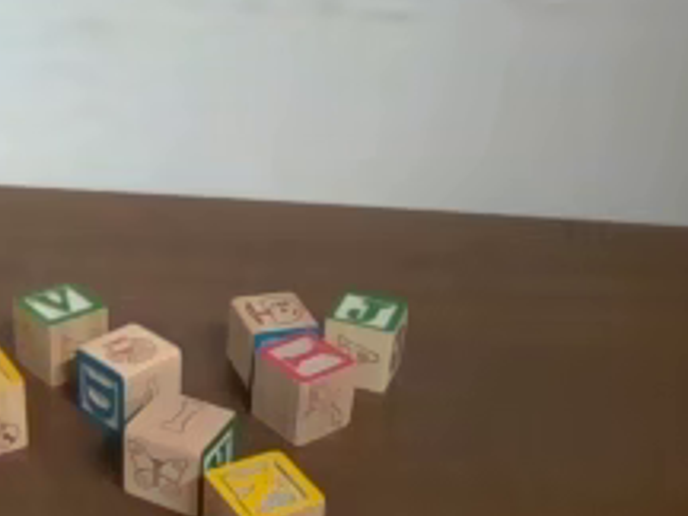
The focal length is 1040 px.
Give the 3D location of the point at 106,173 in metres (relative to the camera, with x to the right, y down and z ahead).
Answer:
(-0.143, -0.051, 0.612)

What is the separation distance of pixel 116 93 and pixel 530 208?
0.256m

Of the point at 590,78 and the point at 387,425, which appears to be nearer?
the point at 387,425

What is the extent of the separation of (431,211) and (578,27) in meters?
0.130

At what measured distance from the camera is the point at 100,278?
0.517 m

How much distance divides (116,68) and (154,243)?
0.106 meters

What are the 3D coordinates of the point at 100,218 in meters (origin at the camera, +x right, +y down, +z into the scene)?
(-0.141, -0.023, 0.584)

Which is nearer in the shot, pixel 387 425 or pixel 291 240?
pixel 387 425

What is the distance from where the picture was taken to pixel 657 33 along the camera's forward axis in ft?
1.980

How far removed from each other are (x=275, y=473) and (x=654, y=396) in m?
0.205

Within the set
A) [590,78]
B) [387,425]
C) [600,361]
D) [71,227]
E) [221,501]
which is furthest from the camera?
[590,78]

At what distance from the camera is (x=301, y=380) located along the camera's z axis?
398 millimetres

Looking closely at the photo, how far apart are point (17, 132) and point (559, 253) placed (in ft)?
1.047

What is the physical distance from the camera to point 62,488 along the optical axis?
0.368m

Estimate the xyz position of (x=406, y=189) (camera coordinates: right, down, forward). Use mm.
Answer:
(34, -40, 634)

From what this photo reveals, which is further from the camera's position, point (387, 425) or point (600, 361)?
point (600, 361)

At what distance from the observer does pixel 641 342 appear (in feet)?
1.702

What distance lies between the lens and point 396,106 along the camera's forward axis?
24.00 inches

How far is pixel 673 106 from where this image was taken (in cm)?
62.4

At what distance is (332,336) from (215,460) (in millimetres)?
101

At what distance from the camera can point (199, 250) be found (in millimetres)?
559

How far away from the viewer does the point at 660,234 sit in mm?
641

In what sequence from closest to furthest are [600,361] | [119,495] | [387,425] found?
1. [119,495]
2. [387,425]
3. [600,361]
